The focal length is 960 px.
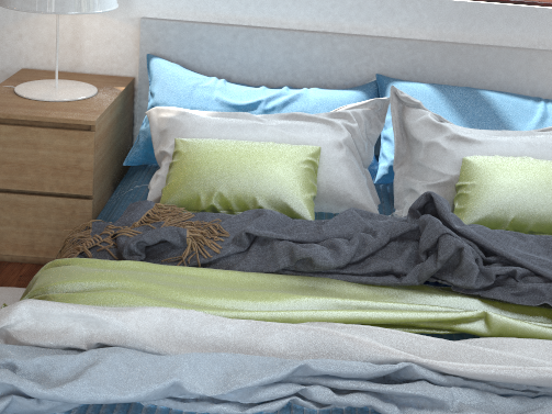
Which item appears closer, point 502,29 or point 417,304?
point 417,304

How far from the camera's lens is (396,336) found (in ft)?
7.20

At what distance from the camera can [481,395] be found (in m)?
2.05

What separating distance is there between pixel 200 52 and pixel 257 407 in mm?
1873

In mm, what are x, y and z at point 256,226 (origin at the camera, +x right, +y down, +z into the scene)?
(-50, 48, 2542)

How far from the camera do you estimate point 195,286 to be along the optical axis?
2.34m

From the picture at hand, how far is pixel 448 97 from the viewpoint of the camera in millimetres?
3406

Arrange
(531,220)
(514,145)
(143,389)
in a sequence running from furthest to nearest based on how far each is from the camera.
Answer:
(514,145)
(531,220)
(143,389)

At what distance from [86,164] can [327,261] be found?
3.47 ft

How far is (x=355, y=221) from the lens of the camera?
2.59 m

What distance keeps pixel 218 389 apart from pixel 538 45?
2.11 meters

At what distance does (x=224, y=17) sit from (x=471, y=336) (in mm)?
1719

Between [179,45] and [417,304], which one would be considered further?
[179,45]

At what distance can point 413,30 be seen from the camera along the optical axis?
3529 millimetres

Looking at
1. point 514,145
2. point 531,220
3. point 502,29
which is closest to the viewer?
point 531,220

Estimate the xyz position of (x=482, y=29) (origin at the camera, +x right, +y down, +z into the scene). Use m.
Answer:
(0.77, -0.66, 3.51)

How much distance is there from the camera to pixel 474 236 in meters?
2.46

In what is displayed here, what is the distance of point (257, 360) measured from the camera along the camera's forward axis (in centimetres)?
207

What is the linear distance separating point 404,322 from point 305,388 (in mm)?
358

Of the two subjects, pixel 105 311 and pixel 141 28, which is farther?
pixel 141 28

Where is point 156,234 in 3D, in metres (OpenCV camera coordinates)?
(-0.31, 0.07, 2.54)

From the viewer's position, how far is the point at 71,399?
1.91 meters

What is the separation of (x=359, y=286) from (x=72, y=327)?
70cm
